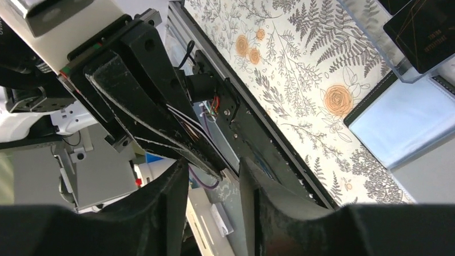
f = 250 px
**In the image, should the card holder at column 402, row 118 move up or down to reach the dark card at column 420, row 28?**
up

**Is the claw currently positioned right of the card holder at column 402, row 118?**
No

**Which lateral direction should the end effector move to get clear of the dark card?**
left

